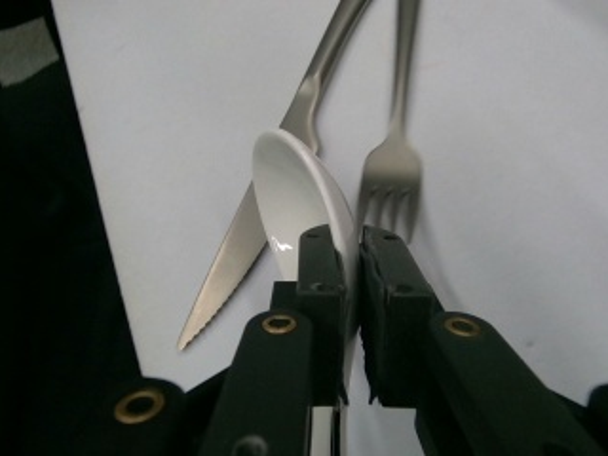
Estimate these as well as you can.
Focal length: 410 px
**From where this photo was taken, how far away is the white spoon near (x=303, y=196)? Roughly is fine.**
The white spoon near (x=303, y=196) sits about 6 inches away.

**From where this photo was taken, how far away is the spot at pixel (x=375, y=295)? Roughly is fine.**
The spot at pixel (x=375, y=295) sits about 3 inches away.

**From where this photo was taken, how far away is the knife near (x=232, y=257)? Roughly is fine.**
The knife near (x=232, y=257) sits about 6 inches away.

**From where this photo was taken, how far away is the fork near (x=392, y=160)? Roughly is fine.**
The fork near (x=392, y=160) sits about 7 inches away.

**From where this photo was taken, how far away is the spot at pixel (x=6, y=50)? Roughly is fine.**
The spot at pixel (x=6, y=50) sits about 51 inches away.

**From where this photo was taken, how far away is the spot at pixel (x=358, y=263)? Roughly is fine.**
The spot at pixel (x=358, y=263) sits about 4 inches away.

